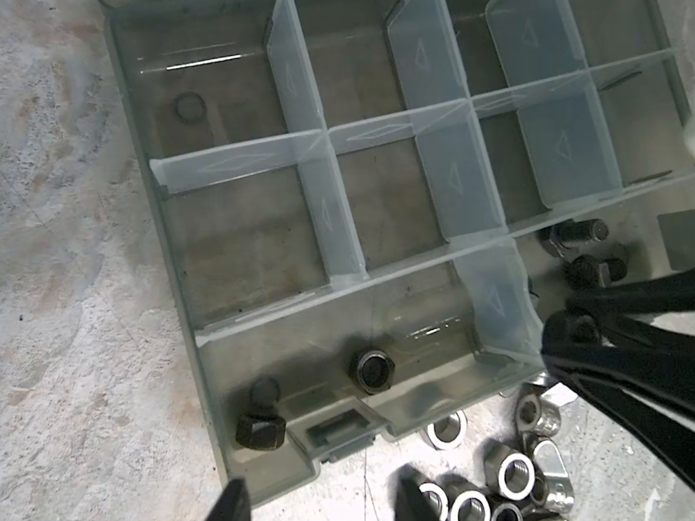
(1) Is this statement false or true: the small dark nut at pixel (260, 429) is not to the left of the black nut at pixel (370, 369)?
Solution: false
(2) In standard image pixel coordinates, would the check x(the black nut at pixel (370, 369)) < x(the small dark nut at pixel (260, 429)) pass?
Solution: no
